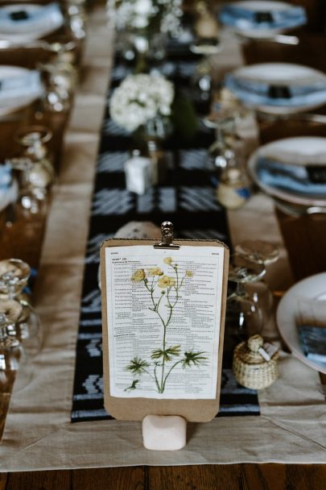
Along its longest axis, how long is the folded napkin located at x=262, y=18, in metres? 0.240 metres
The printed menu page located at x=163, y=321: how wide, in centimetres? 14.7 centimetres
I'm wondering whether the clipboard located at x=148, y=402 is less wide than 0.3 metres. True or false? true
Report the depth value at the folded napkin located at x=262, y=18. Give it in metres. 2.498 metres
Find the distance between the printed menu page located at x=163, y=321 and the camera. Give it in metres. 1.189 metres
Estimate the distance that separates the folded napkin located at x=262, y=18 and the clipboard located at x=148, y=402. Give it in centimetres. 154.4 centimetres
